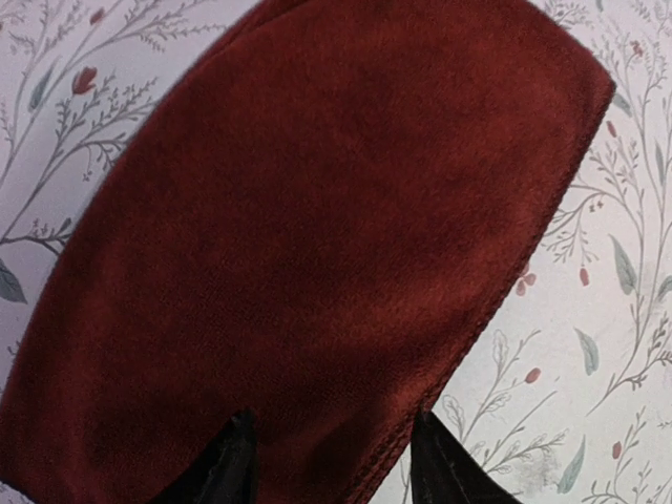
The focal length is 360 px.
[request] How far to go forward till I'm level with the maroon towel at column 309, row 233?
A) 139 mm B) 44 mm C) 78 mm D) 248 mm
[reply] B
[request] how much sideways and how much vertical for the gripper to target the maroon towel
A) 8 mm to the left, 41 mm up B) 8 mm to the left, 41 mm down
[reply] A
